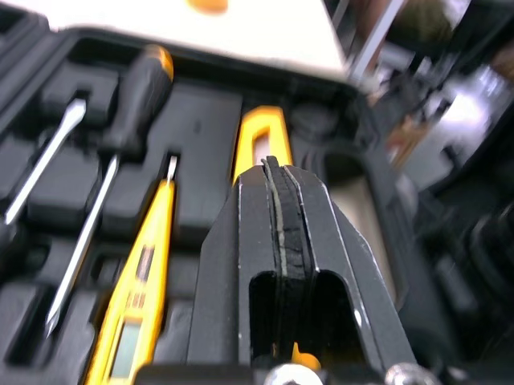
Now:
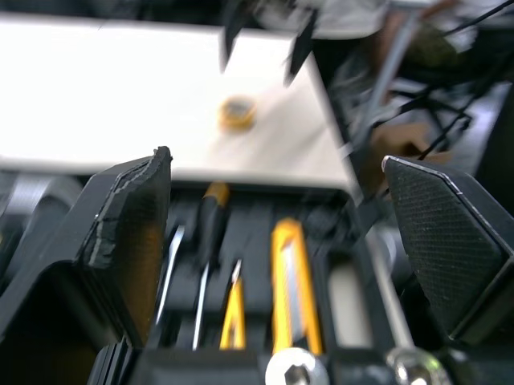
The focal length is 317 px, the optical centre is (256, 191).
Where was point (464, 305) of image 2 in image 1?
on the gripper
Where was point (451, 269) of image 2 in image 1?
on the gripper
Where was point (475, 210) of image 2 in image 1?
on the gripper
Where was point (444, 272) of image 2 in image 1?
on the gripper
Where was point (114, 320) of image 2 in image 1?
on the gripper
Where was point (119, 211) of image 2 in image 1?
on the gripper
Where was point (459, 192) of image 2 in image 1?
on the gripper
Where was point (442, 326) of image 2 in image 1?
on the gripper
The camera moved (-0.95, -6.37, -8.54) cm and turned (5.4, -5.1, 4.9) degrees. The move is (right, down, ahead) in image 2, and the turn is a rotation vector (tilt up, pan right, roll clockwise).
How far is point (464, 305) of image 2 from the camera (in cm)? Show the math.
Match in image 1: it moves with the camera, so can't triangulate
Depth: about 6.5 cm
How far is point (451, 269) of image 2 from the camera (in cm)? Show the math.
Match in image 1: it moves with the camera, so can't triangulate
Depth: about 6.8 cm
